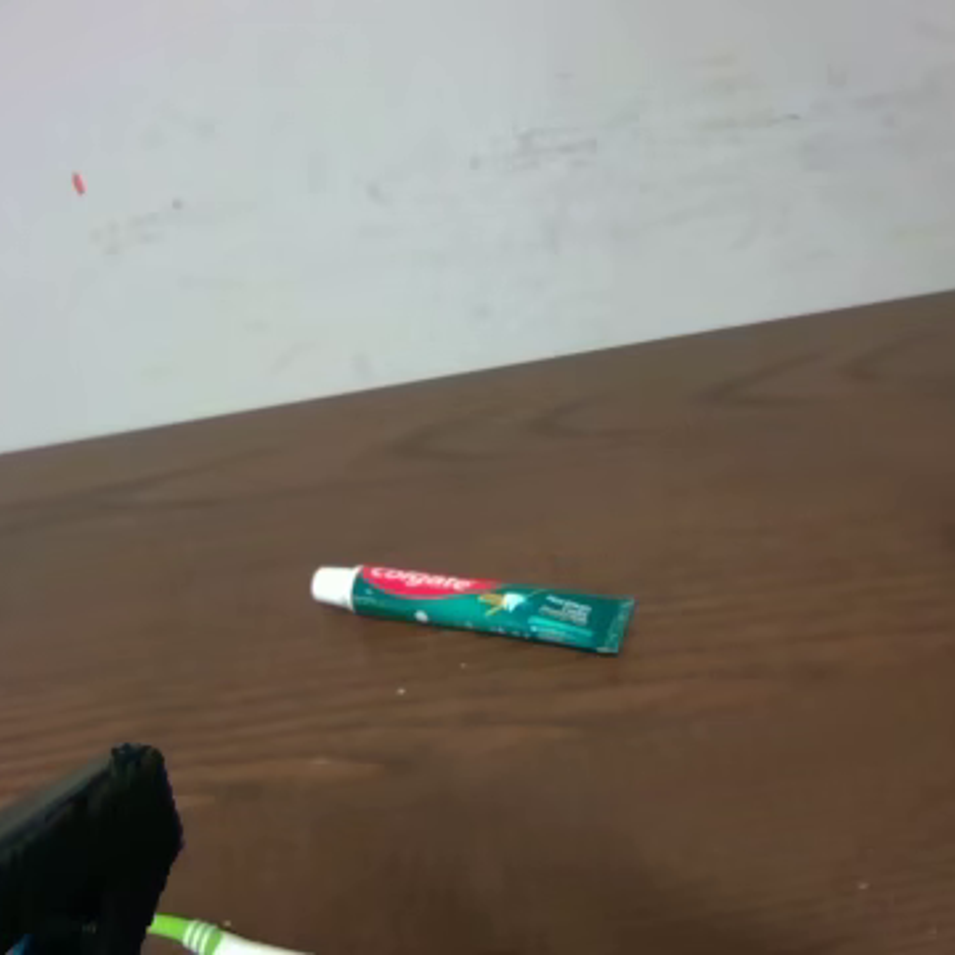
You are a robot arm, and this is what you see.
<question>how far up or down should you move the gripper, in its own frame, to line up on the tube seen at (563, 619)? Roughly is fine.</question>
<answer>14 centimeters down</answer>
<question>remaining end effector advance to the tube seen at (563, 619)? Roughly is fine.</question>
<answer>about 23 centimeters</answer>
